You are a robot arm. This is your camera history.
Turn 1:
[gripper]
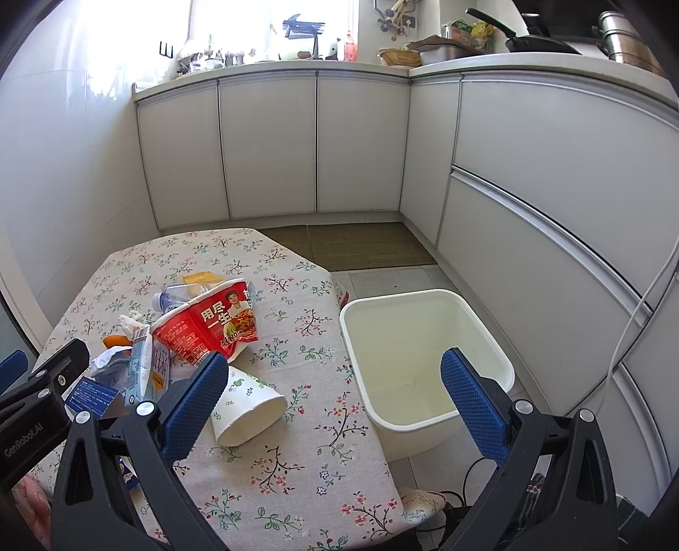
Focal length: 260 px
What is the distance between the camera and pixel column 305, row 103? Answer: 88.2 centimetres
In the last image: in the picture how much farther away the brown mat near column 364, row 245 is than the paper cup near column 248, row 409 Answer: 88.7 centimetres
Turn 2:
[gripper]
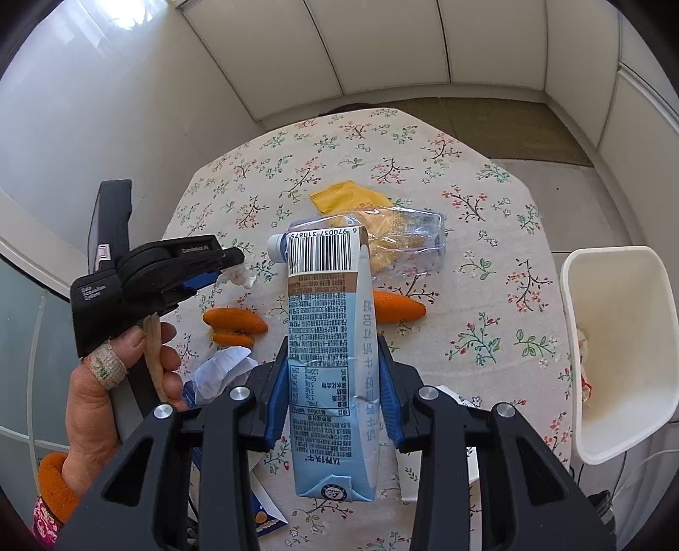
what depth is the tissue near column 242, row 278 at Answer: 26.7 centimetres
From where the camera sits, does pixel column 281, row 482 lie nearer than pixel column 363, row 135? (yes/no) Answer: yes
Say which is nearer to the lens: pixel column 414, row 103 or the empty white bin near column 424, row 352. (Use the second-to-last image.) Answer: the empty white bin near column 424, row 352
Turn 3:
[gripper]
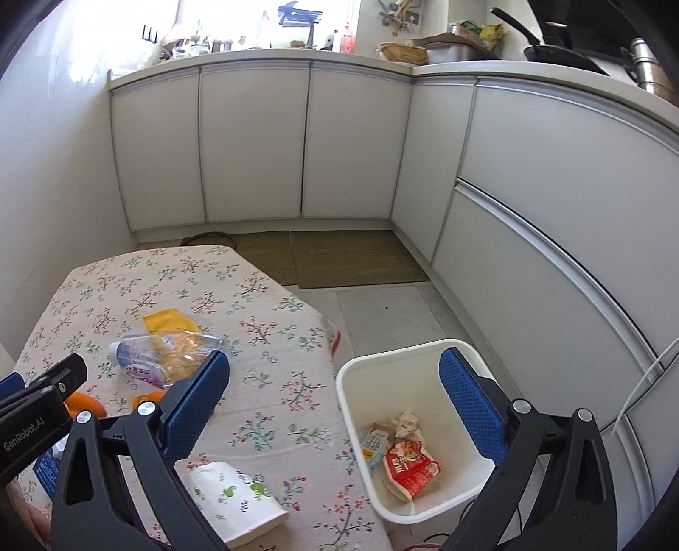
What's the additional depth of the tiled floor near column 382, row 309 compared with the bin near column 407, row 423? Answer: 34.9 centimetres
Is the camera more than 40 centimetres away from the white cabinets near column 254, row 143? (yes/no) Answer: yes
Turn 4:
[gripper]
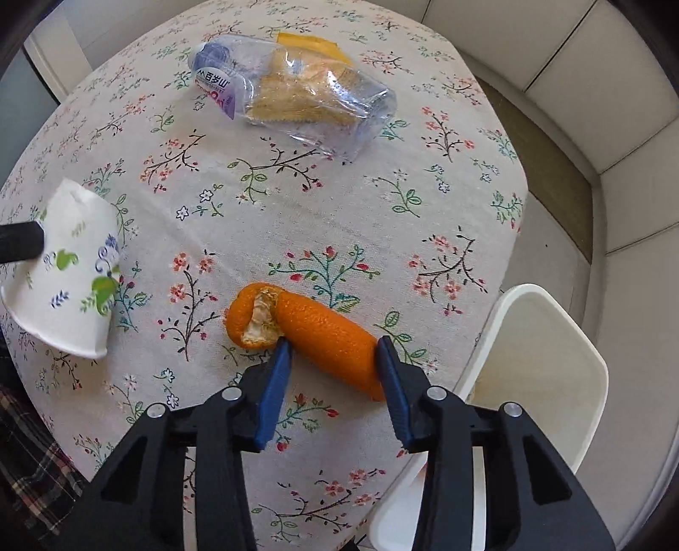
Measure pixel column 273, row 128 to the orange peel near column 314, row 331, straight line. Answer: 14.0 centimetres
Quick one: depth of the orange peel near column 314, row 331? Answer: 11.3 centimetres
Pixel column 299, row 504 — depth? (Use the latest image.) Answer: 11.1 centimetres
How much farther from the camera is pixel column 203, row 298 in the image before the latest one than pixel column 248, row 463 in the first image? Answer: 18.8 centimetres
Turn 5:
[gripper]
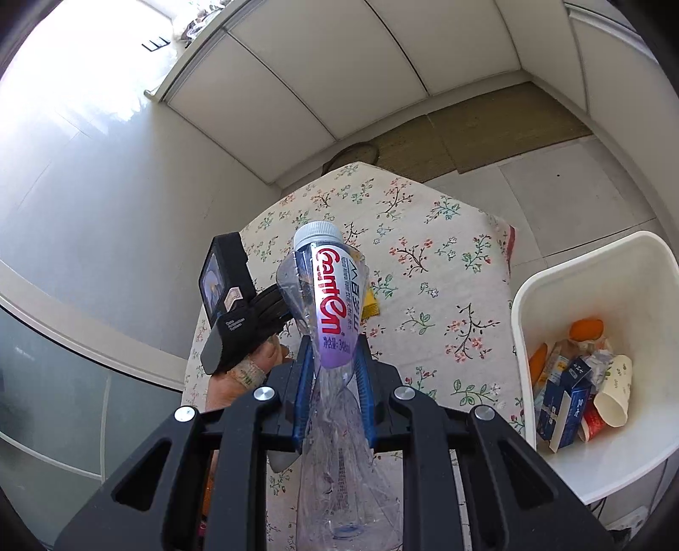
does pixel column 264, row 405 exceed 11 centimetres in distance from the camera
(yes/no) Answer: no
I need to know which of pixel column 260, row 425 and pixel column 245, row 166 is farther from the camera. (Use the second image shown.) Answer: pixel column 245, row 166
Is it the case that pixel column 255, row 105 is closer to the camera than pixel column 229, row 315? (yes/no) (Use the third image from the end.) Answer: no
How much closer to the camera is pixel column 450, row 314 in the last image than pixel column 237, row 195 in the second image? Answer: 14.9 centimetres
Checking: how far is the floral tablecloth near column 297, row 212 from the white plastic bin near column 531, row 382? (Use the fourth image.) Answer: 29.0 centimetres
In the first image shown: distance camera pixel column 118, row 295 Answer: 40.8 centimetres
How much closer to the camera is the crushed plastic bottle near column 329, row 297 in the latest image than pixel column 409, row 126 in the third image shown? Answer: 77.8 centimetres
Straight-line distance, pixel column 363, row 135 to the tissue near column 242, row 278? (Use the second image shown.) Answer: 27.7 centimetres
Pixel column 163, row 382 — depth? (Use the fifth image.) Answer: 48.0 centimetres
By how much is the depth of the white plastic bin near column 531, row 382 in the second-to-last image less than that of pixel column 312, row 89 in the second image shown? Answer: 58.2 centimetres
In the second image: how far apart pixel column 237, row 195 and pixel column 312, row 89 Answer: 71.8 centimetres
